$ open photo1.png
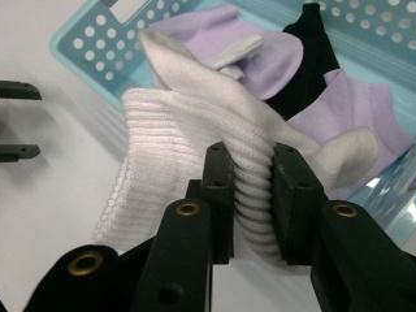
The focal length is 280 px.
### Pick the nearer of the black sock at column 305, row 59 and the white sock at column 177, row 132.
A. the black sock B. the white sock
B

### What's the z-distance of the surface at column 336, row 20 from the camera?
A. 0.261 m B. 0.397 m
A

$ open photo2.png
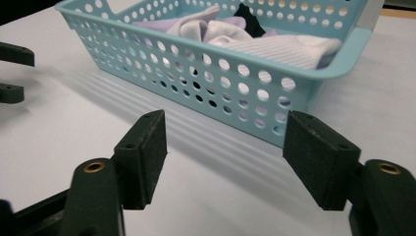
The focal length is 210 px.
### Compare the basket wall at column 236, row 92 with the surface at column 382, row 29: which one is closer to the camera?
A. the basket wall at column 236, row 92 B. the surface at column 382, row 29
A

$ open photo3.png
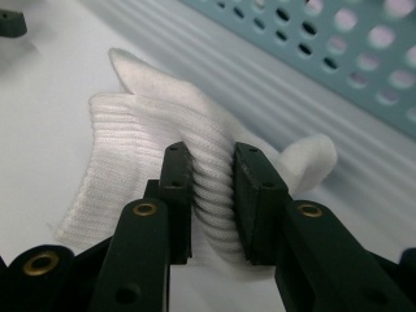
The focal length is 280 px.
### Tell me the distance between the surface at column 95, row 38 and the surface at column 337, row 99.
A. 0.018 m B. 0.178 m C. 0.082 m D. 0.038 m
B

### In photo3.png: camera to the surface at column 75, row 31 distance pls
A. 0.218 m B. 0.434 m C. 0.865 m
A

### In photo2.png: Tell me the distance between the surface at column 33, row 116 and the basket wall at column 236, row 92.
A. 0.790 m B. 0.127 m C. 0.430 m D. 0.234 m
D

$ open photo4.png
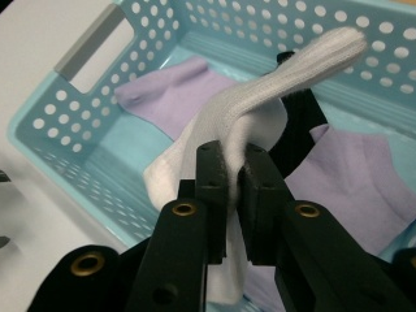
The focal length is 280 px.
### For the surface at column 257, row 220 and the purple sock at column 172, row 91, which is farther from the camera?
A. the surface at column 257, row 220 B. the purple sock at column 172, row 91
B

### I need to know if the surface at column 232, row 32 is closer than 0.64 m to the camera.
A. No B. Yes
B

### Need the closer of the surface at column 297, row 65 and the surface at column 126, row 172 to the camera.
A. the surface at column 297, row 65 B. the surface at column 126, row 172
A

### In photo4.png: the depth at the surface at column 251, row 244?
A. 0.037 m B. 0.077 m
B

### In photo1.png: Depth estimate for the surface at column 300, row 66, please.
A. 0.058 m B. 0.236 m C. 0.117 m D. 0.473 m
B

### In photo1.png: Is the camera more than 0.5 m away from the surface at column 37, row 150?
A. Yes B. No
B

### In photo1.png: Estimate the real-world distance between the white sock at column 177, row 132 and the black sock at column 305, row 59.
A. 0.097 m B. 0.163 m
B

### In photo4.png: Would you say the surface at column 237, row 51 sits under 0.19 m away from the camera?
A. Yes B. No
B

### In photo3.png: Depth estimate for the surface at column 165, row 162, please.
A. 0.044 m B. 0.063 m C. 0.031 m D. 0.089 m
D

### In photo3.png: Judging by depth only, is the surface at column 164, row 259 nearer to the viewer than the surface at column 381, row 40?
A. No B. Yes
B

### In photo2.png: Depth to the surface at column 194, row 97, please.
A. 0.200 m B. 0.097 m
A

